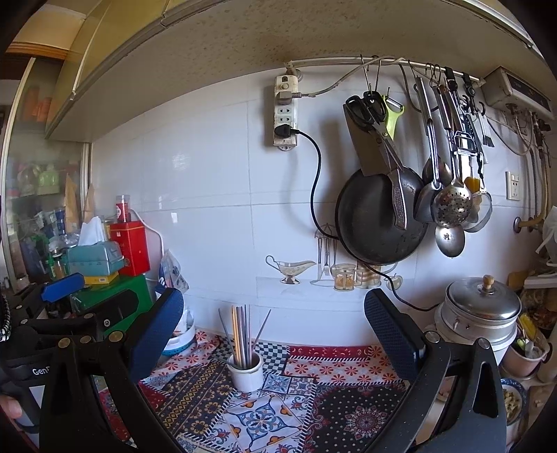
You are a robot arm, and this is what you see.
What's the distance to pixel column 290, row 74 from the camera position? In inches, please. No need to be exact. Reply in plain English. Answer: The camera is separated from pixel column 290, row 74 by 18 inches.
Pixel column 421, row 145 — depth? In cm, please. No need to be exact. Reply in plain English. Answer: The camera is separated from pixel column 421, row 145 by 41 centimetres.
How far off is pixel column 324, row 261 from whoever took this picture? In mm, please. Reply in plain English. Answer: In camera coordinates, pixel column 324, row 261 has a depth of 535 millimetres.
